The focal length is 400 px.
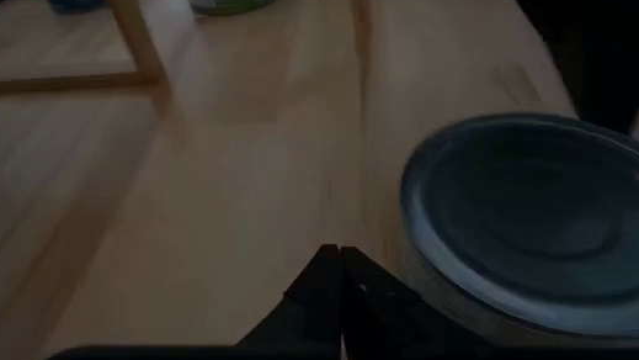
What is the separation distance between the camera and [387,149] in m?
0.190

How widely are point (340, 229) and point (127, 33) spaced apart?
0.184 m

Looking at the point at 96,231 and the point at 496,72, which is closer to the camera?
the point at 96,231

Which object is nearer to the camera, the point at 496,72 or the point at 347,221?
the point at 347,221

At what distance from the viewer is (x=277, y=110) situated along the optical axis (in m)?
0.223

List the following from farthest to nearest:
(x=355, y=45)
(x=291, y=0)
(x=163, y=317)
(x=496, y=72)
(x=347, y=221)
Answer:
1. (x=291, y=0)
2. (x=355, y=45)
3. (x=496, y=72)
4. (x=347, y=221)
5. (x=163, y=317)

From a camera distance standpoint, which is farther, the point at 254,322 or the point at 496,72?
the point at 496,72

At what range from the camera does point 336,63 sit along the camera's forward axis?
0.830ft

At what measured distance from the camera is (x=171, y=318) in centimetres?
13.6

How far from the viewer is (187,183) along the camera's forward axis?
0.613ft

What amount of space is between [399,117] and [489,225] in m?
0.106

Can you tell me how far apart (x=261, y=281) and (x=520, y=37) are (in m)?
0.222

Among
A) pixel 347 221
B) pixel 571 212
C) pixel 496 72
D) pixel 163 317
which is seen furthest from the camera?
pixel 496 72

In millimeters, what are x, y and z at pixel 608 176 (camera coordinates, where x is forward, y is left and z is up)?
(119, -86, 1)

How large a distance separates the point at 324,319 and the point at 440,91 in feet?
0.601

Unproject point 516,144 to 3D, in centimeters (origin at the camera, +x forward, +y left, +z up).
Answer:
(13.1, -6.4, 1.1)

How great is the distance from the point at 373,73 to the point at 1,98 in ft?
0.822

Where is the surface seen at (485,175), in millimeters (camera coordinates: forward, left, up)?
(123, -51, 1)

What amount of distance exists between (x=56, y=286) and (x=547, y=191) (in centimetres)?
17.8

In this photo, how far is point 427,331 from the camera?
62 millimetres

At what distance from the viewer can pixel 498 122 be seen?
0.134 metres

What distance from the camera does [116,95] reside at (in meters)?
0.253

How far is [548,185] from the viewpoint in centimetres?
12.1
